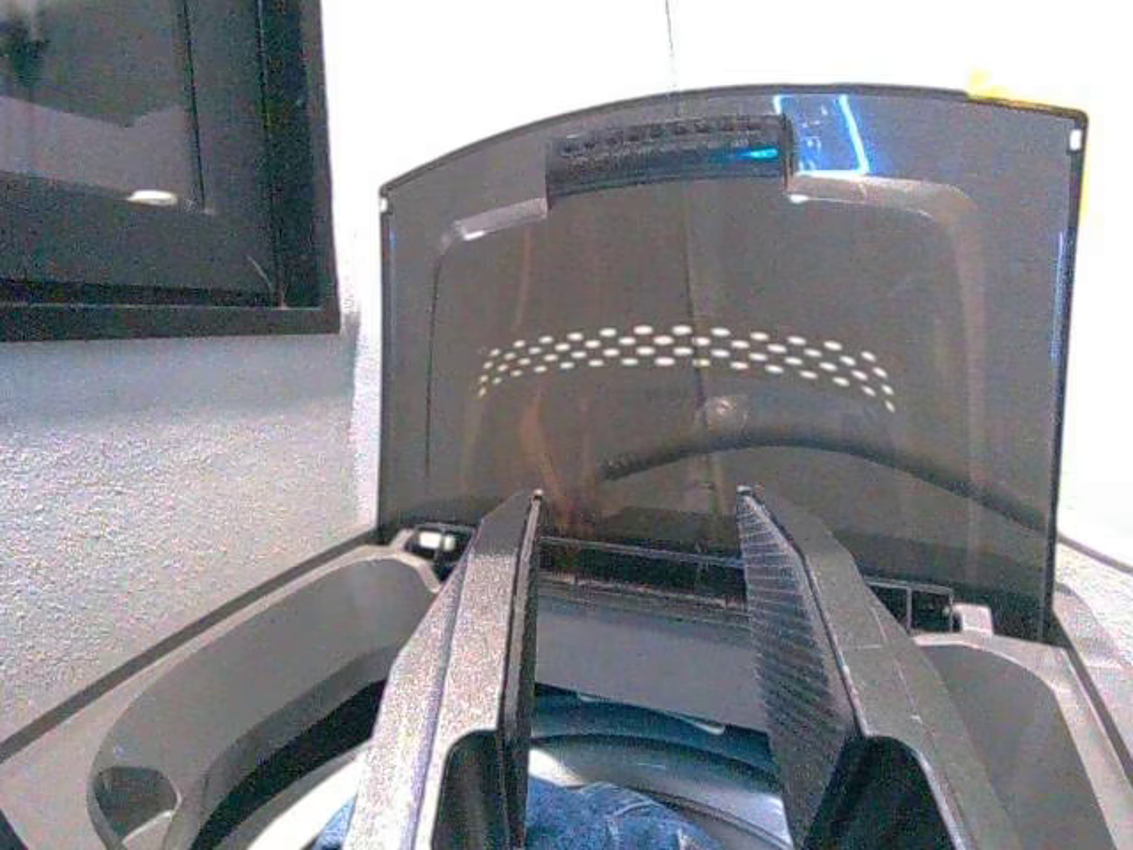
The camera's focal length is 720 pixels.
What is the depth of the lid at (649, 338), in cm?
43.0
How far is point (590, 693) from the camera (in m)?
0.430
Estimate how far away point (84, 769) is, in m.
0.289
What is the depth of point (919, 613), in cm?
37.2
